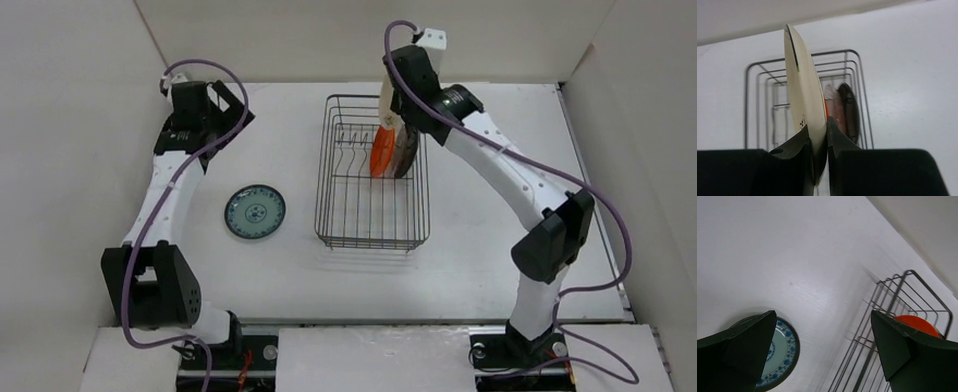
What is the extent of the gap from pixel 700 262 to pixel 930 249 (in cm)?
60.5

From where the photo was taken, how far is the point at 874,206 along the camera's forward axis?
43.0cm

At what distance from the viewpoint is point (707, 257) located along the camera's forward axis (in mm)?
260

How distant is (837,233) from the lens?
378 millimetres

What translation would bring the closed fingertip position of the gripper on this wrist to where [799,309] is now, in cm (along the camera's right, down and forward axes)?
(-5.6, 1.2, 19.5)

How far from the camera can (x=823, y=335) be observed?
0.377 meters

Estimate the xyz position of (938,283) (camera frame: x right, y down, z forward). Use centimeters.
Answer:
(42.7, -5.1, 61.2)

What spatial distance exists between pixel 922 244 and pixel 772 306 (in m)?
0.489

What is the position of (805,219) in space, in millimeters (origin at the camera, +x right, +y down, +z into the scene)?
(-51, -162, 338)

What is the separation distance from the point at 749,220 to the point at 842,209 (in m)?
0.214

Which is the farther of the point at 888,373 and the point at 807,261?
the point at 807,261

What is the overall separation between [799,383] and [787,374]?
0.163 feet

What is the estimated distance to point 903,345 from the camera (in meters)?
0.083

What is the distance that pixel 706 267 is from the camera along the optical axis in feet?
0.855

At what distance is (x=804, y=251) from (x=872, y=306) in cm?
23.9

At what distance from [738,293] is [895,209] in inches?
17.12

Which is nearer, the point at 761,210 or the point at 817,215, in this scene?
the point at 761,210

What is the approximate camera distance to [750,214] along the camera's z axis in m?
0.287

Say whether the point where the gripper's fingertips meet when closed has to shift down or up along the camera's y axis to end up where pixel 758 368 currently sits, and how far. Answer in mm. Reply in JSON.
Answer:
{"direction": "down", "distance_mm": 34}

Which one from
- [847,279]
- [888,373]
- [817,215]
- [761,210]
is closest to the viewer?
[888,373]

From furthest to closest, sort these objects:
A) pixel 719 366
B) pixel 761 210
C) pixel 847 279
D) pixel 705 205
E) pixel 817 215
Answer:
pixel 847 279
pixel 817 215
pixel 761 210
pixel 705 205
pixel 719 366

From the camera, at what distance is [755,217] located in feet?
0.957

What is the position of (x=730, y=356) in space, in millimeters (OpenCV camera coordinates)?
(-50, 30, 80)

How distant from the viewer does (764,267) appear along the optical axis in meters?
0.304

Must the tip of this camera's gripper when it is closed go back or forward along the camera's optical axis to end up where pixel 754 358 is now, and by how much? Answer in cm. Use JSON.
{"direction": "back", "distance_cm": 4.4}

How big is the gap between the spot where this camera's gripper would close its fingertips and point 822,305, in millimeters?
221

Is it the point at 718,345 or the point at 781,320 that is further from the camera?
the point at 781,320
